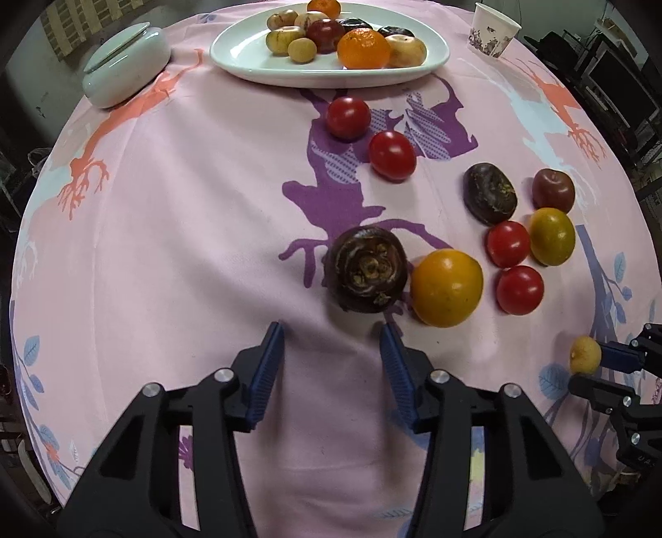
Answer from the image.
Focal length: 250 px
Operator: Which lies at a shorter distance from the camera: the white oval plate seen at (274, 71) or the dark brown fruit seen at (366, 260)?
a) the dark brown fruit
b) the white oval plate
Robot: a
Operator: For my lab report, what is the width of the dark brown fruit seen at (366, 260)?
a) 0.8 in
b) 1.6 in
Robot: b
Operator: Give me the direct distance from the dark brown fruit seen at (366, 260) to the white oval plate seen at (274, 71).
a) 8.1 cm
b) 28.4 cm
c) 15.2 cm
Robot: c
